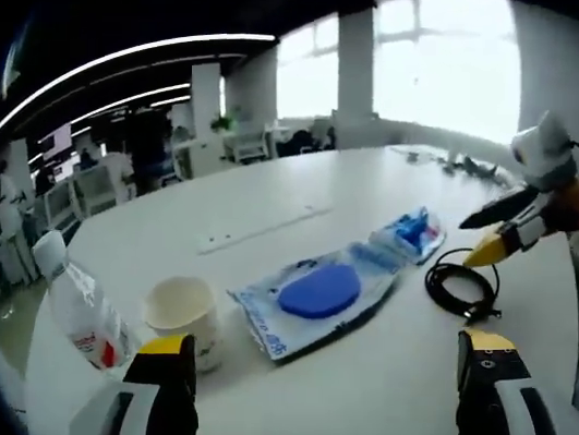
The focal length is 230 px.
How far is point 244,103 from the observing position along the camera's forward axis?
5136mm

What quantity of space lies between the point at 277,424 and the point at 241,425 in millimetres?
32

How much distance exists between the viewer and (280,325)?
229mm

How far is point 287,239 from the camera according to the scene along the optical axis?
410mm

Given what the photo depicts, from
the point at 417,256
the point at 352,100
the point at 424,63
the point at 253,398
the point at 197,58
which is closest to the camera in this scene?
the point at 253,398

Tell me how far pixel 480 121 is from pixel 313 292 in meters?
2.361

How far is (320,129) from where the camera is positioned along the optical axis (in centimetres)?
275.4

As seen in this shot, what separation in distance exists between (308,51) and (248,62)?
219.6 centimetres

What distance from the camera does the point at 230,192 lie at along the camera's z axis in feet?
2.224

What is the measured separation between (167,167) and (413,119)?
282.9 cm

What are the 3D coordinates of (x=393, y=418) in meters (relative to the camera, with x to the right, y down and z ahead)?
(0.082, 0.169, 0.126)

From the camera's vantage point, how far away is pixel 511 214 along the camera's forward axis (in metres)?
0.186

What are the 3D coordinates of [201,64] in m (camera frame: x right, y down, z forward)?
(-2.210, -3.640, 4.365)

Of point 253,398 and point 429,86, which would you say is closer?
point 253,398

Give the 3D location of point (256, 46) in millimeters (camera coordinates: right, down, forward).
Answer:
(-861, -3813, 4105)

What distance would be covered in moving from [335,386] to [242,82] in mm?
6095

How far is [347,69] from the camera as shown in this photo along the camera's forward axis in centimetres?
258.1

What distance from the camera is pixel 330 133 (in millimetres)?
2603

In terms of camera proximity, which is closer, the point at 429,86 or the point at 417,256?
the point at 417,256

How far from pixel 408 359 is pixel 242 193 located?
0.581m

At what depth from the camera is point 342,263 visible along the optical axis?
12.62 inches

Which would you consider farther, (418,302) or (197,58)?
(197,58)

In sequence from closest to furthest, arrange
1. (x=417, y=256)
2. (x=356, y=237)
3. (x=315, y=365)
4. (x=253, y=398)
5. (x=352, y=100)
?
(x=253, y=398) → (x=315, y=365) → (x=417, y=256) → (x=356, y=237) → (x=352, y=100)
